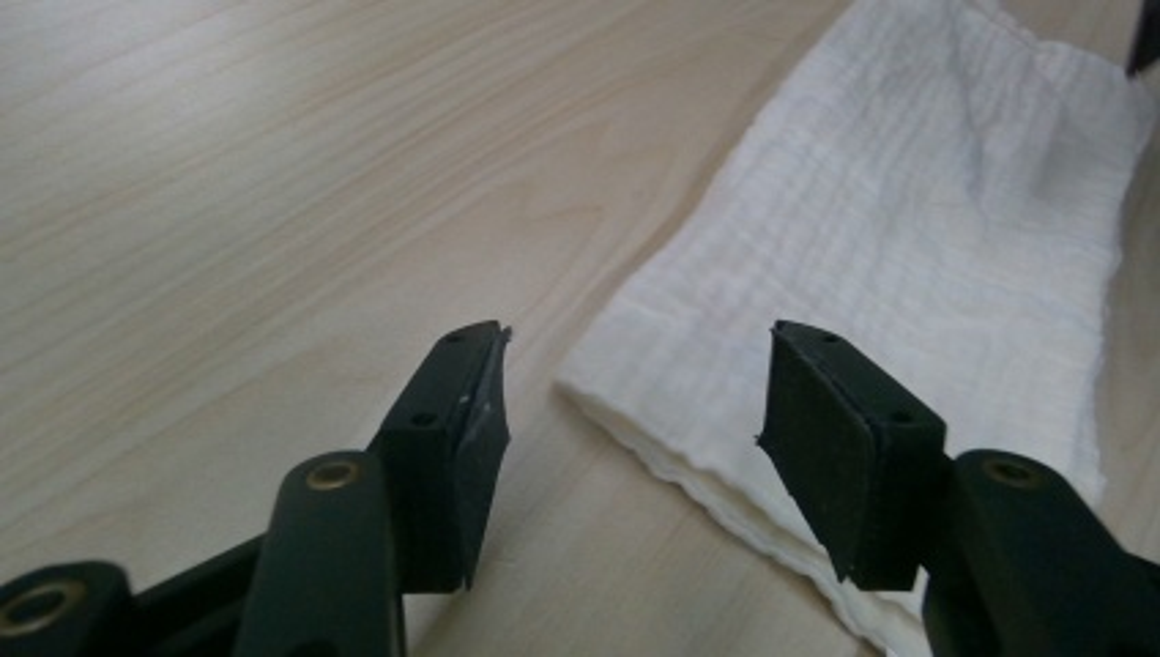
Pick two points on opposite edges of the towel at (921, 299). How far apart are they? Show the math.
Actual size ≈ 14.1 cm
Endpoints: (734, 149), (1093, 437)
Size in pixels = √((1093 - 734)² + (437 - 149)²) = 460 px
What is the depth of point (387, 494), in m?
0.07
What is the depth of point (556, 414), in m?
0.15
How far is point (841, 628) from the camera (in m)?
0.14
